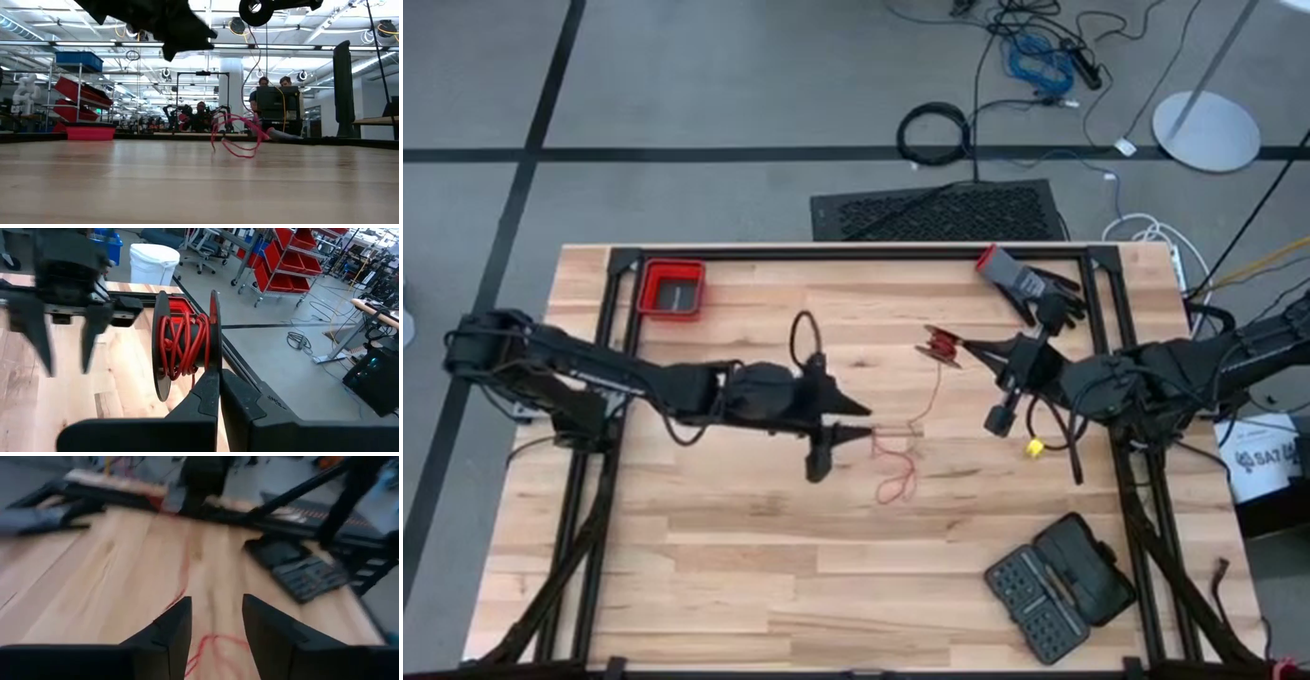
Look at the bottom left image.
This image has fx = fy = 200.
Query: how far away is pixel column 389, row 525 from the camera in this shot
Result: about 102.0in
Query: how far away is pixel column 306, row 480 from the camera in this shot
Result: about 18.3in
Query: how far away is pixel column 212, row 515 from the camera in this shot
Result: about 21.0in
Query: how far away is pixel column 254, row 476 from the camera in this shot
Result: about 132.1in
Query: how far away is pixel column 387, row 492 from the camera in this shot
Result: about 148.7in
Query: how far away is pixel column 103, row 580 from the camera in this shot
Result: about 13.6in
